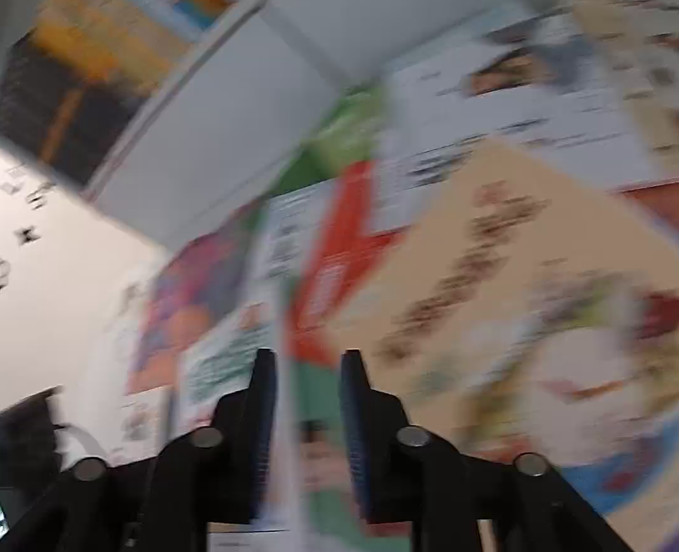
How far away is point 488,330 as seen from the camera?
18.3 centimetres

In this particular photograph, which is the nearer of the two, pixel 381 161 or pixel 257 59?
pixel 381 161

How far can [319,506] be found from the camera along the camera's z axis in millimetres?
211

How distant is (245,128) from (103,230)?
155.7 cm

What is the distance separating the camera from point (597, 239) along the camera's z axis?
0.17 metres

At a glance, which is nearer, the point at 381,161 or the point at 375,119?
the point at 381,161

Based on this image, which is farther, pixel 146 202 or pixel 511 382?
pixel 146 202

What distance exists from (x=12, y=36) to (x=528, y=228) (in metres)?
0.65

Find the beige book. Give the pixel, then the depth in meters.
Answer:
[552,320], 0.165 meters

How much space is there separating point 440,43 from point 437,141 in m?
0.15

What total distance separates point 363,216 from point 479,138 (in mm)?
102

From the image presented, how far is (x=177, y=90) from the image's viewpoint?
40.7 cm

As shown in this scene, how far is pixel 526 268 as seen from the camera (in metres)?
0.18

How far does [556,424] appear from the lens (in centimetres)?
14.6

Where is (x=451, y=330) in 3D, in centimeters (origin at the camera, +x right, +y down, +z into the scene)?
(5.8, 2.8, 19.6)

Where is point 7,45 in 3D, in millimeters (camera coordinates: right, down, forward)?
(-464, -327, 325)

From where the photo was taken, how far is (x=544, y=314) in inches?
6.61

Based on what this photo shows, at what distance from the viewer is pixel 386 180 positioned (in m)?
0.28
